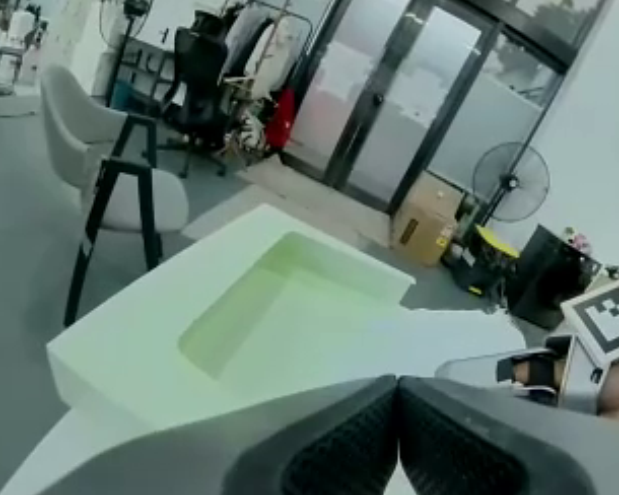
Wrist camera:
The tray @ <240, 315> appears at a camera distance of 0.32 m.
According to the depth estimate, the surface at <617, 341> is 0.15 m from the camera.
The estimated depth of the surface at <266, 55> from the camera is 2.52 m.
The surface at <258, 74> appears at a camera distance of 2.55 m.
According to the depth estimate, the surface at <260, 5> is 2.66 m from the camera.
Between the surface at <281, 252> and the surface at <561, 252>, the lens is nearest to the surface at <281, 252>.
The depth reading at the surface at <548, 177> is 2.44 m.
